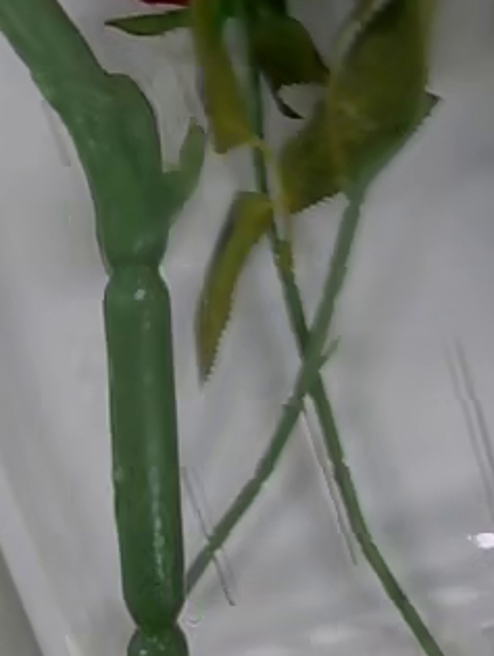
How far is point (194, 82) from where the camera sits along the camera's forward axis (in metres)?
0.289

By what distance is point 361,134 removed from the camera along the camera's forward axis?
0.249 meters

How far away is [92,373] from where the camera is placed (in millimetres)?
302

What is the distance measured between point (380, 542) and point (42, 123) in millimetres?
199

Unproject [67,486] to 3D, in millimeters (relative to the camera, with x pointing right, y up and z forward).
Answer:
(-69, -61, 306)

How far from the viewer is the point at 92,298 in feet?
0.978

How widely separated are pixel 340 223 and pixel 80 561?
0.160 m

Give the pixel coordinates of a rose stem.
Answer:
(144, 442)

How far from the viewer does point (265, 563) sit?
31.3 centimetres

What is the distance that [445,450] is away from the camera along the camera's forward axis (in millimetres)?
312

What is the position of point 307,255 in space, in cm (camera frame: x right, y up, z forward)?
(2.1, 2.5, 29.9)

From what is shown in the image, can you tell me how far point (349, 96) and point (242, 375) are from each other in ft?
0.358

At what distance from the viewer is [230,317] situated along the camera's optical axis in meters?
0.296

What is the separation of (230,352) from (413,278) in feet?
0.232

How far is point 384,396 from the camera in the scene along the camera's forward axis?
1.010 ft
